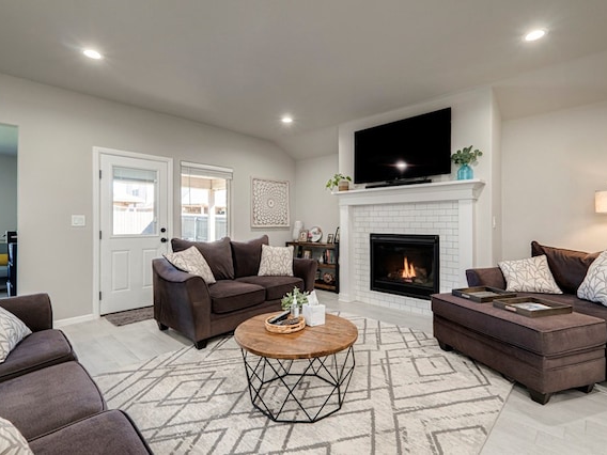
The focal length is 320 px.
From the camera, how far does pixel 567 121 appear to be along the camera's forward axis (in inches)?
137

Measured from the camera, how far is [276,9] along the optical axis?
2.24 metres

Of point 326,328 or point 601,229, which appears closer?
point 326,328

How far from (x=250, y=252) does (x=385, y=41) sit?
2697 millimetres

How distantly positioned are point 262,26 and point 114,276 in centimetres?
336

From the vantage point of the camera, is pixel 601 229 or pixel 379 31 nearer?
pixel 379 31

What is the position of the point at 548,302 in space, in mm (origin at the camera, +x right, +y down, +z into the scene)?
(1805, 554, 2312)

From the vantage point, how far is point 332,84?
136 inches

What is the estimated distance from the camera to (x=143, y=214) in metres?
4.33

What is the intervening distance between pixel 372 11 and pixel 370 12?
2cm

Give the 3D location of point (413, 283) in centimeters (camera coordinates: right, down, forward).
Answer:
(139, 71, 404)

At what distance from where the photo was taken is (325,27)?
244cm

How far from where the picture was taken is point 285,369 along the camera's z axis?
244cm

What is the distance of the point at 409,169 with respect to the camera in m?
3.96

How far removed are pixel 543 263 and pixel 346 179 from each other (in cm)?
252

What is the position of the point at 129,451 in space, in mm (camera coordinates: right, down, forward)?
(-520, 673, 984)

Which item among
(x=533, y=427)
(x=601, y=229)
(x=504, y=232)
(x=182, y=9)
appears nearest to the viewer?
(x=533, y=427)

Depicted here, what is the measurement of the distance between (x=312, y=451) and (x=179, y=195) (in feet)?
12.7

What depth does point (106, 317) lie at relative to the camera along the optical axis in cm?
389

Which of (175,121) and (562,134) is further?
(175,121)

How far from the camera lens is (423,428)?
1728mm

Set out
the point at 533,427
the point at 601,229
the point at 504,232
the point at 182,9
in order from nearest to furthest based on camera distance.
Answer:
1. the point at 533,427
2. the point at 182,9
3. the point at 601,229
4. the point at 504,232

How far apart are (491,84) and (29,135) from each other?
487 centimetres
